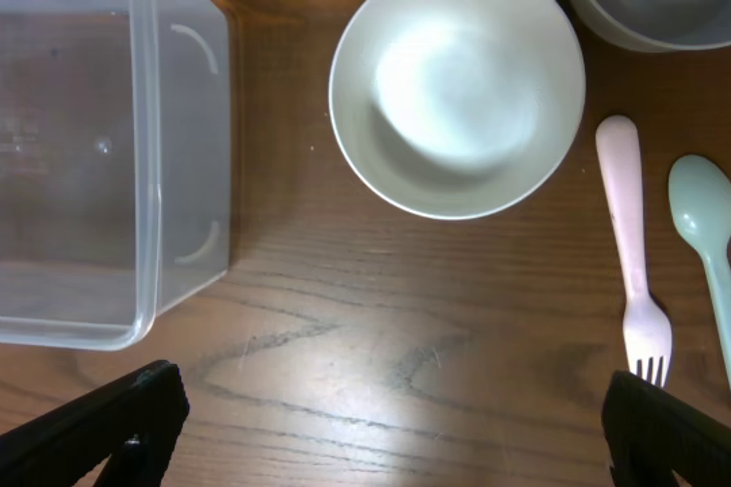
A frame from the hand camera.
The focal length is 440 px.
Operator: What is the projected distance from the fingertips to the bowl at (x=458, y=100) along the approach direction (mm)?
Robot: 187 millimetres
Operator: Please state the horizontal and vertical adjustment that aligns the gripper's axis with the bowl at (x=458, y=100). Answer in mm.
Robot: right by 39 millimetres, up by 41 millimetres
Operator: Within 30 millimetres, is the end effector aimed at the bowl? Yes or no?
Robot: no
